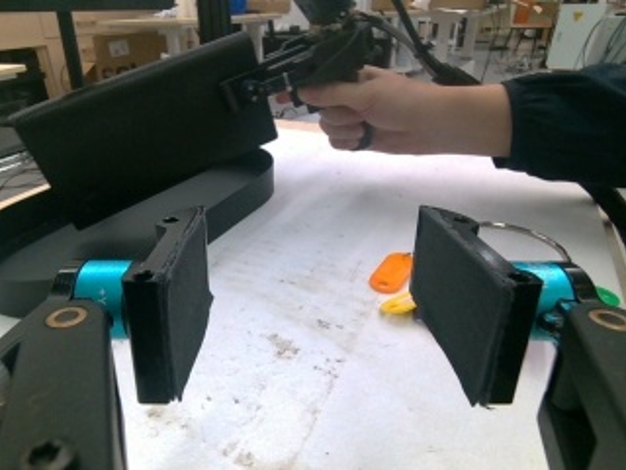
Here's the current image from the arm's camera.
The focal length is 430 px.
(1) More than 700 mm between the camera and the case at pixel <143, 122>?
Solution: No.
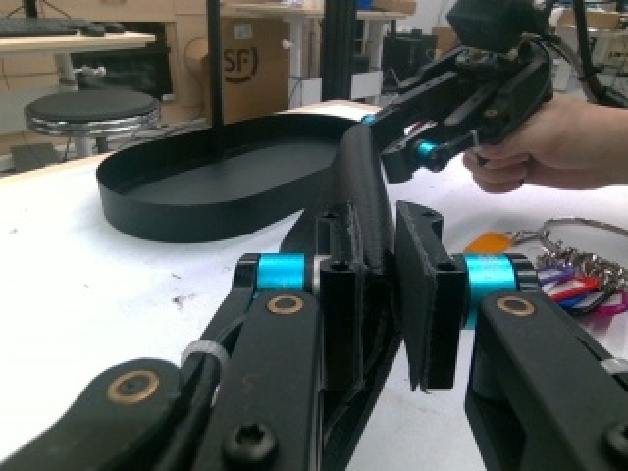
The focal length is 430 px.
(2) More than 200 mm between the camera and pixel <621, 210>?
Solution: Yes.
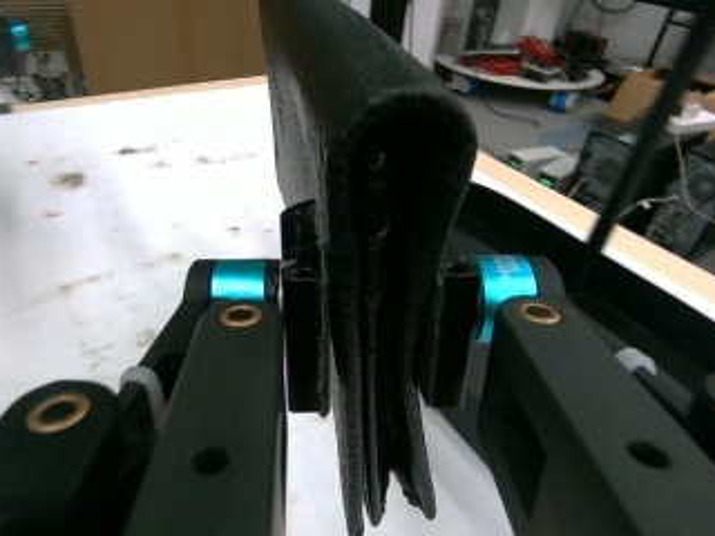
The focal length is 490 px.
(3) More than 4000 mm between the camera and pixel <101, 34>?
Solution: No.
